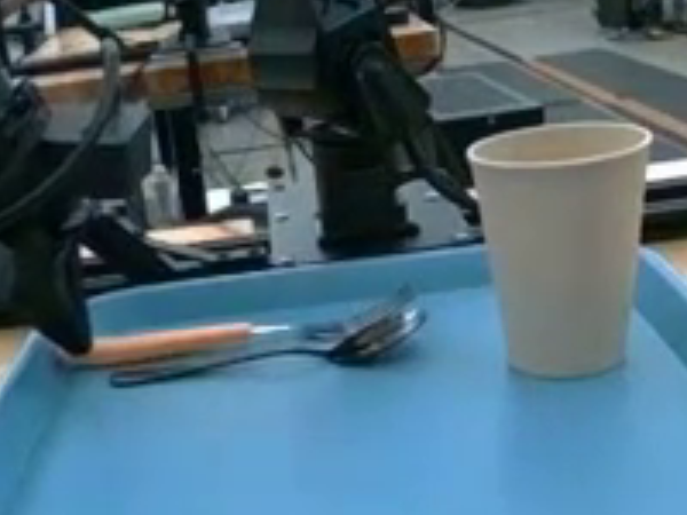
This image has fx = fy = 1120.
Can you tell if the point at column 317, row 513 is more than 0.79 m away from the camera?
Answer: no
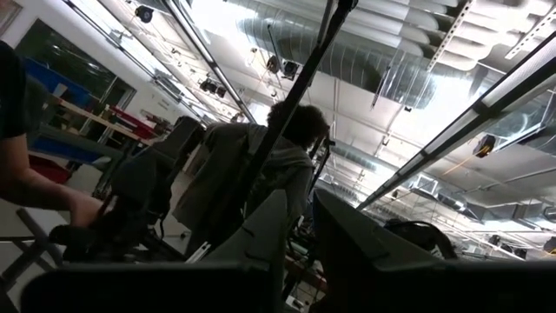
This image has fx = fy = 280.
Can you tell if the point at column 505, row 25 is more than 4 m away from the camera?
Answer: no
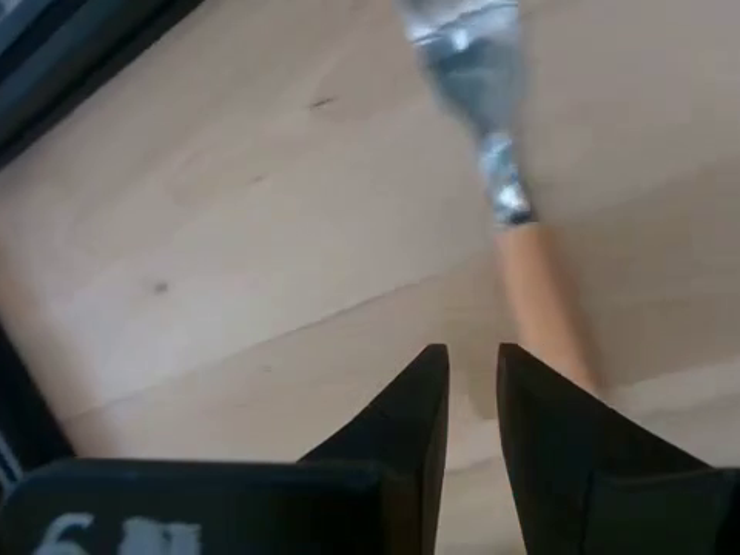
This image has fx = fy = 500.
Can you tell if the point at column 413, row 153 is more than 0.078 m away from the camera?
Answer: yes
